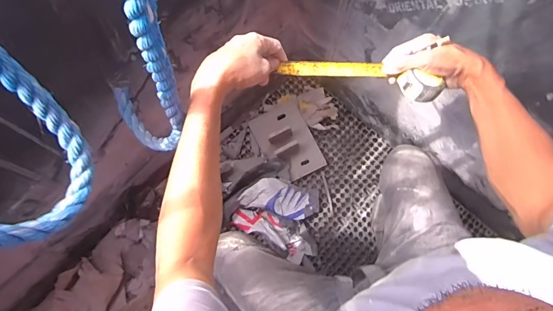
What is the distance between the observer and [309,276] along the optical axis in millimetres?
715

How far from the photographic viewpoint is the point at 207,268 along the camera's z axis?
17.25 inches

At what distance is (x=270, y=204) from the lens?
114.3cm

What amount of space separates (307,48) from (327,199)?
0.517 m

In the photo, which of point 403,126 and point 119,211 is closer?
point 119,211

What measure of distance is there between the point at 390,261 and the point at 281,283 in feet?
0.696

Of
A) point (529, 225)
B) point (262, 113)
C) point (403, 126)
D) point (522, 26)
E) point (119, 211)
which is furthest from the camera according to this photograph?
point (262, 113)

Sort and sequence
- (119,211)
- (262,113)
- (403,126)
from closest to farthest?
(119,211), (403,126), (262,113)

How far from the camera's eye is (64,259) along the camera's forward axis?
1.074 m

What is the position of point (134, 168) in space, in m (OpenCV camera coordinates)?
(-0.398, 0.038, 1.003)

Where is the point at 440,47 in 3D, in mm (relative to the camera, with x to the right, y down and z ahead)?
(252, -167, 551)

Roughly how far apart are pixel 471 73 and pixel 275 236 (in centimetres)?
78.6

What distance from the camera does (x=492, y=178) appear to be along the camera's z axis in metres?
0.492

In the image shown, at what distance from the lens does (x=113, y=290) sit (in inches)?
42.44

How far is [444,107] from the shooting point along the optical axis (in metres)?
0.963

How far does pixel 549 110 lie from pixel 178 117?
735 mm

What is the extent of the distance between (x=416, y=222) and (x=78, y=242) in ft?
3.085

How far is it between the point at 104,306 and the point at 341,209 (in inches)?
31.98

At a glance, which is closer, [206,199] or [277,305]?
[206,199]

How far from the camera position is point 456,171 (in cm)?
114.1

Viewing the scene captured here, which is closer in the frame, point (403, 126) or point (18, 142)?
point (18, 142)

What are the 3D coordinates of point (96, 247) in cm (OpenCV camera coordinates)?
(-56.8, 29.2, 113.1)

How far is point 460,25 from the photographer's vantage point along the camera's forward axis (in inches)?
29.05
